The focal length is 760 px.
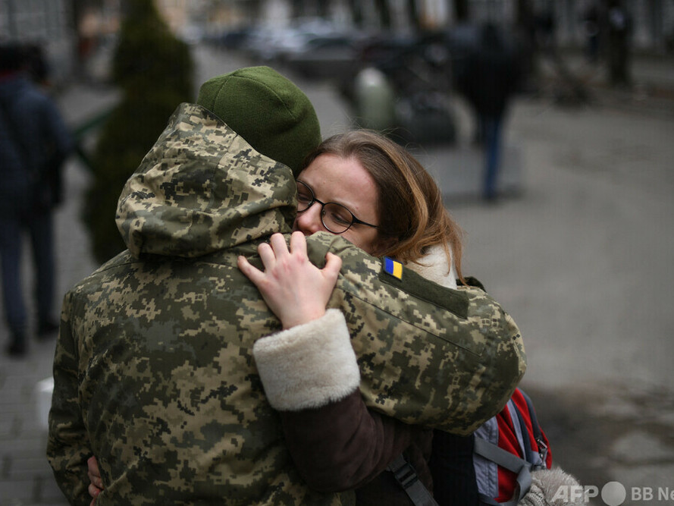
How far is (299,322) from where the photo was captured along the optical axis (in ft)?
4.42

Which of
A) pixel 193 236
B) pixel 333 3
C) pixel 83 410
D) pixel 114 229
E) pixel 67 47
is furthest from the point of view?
pixel 333 3

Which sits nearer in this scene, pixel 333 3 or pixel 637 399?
pixel 637 399

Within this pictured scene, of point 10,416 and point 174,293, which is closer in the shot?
point 174,293

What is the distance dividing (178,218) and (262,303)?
0.22 m

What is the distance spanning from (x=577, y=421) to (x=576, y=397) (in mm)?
302

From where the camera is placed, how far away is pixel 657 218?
8.13m

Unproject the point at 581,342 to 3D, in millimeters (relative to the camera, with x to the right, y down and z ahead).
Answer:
(1662, 609, 5186)

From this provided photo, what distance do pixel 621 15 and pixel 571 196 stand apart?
31.0ft

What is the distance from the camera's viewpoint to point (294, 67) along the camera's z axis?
29832 mm

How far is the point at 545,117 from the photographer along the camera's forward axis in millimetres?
16372

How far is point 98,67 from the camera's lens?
1120 inches

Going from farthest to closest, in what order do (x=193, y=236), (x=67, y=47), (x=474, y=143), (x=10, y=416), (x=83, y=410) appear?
(x=67, y=47) → (x=474, y=143) → (x=10, y=416) → (x=83, y=410) → (x=193, y=236)

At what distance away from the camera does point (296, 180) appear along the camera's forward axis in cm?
174

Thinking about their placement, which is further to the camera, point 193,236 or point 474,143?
point 474,143

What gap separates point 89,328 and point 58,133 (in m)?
4.27

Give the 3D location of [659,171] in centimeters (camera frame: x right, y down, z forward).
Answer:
(440, -111, 1042)

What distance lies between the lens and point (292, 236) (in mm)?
1464

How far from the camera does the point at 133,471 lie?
1414 mm

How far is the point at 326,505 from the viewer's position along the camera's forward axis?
1.45 m

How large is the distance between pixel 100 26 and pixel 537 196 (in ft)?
109

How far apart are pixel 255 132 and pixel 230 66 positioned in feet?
129

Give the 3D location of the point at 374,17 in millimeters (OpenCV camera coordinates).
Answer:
(2622, -16611, 53530)
